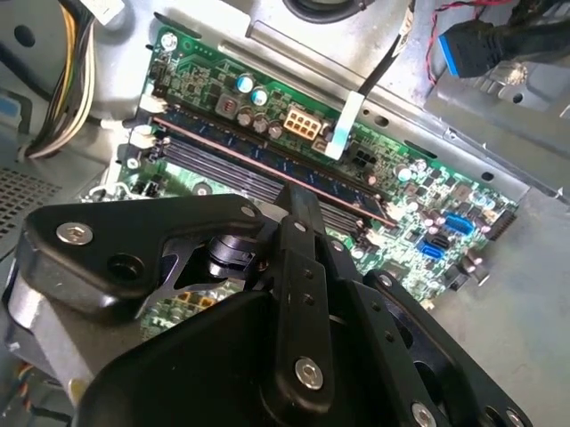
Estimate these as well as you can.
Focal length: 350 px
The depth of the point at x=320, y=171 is 0.202 m.
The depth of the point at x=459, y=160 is 0.226 m.
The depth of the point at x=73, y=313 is 0.065 m.
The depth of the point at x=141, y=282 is 0.068 m.
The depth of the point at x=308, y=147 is 0.205 m.
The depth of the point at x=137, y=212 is 0.085 m.
